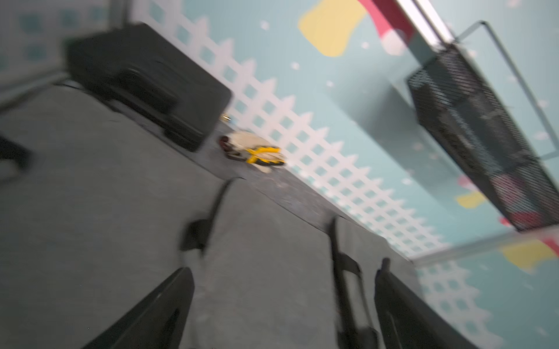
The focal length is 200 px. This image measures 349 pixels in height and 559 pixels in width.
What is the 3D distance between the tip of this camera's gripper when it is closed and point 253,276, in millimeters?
245

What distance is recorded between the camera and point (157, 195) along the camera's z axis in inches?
11.87

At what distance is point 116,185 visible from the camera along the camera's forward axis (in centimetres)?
27.4

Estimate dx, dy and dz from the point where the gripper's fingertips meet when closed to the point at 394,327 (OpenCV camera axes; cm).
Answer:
(4.7, 1.1, -1.4)

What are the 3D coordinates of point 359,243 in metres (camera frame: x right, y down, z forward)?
(0.228, 0.201, 0.571)

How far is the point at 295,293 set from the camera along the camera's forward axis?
34.6 cm

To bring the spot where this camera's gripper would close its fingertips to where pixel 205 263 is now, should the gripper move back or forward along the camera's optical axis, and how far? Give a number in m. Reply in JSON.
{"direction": "forward", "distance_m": 0.191}

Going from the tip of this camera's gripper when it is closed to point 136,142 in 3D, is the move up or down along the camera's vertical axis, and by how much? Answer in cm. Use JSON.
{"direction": "up", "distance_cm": 9.4}

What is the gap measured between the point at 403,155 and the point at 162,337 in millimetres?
636

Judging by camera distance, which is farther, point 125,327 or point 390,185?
point 390,185

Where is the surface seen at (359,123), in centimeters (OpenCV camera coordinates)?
(21.0, -11.7, 52.4)

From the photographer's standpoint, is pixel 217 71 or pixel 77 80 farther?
pixel 217 71

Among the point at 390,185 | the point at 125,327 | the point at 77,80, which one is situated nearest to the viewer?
the point at 125,327

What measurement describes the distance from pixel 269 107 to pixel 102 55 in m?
0.340

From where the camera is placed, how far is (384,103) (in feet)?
1.585

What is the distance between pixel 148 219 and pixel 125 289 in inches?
3.26

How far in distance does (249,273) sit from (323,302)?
0.172 m

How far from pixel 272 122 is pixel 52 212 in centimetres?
44.5

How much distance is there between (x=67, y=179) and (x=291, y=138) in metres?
0.460

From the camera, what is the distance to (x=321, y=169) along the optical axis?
632 mm

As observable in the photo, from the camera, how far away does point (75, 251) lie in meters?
0.217

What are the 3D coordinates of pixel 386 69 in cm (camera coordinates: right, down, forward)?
(23.6, -21.3, 43.8)

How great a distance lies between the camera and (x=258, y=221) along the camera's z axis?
374 millimetres

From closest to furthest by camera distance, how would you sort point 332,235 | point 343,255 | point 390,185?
point 343,255, point 332,235, point 390,185

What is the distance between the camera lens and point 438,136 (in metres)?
0.323

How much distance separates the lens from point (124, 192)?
276 mm

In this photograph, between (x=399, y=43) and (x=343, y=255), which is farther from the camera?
(x=343, y=255)
